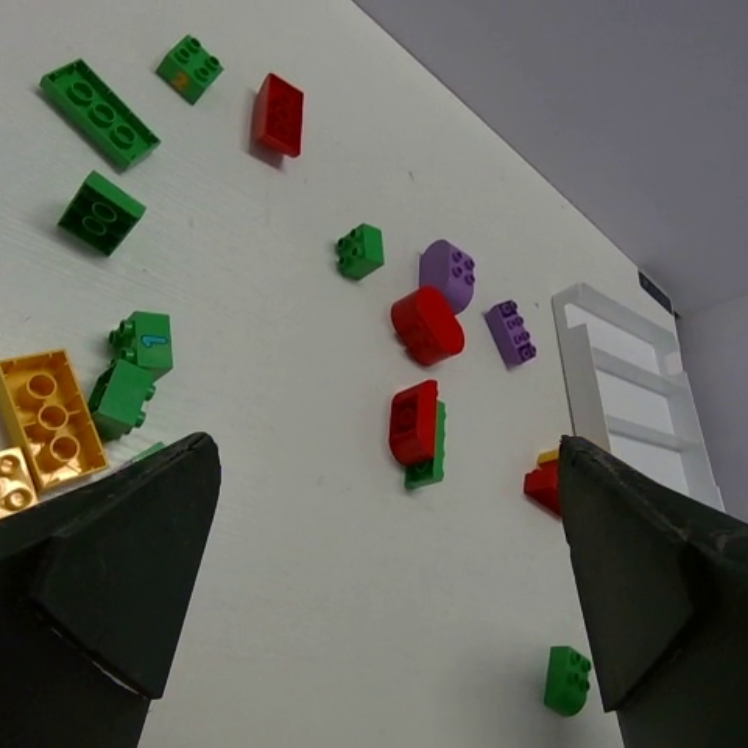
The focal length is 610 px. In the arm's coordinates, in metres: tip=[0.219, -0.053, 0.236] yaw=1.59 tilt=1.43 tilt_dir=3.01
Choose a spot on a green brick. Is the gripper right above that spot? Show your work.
Green brick: at (78, 92)
Spot straight below the gripper: (66, 568)
Error right in the picture ≈ -0.066 m
Error up in the picture ≈ 0.270 m
Picture right, in the arm's axes = (cos(yaw), sin(yaw)) = (cos(1.59), sin(1.59)) = (-0.019, 1.000)
Picture up, in the arm's axes = (-sin(yaw), cos(yaw)) = (-1.000, -0.019)
Move = error right · picture right + error up · picture up = -0.066 · (-0.019, 1.000) + 0.270 · (-1.000, -0.019) = (-0.269, -0.071) m
Goal = tip + move = (0.219, -0.053) + (-0.269, -0.071) = (-0.050, -0.124) m
Distance to move = √((-0.269)² + (-0.071)²) = 0.278 m
Lined up (within 0.02 m)? 0.278 ≥ 0.02, so no
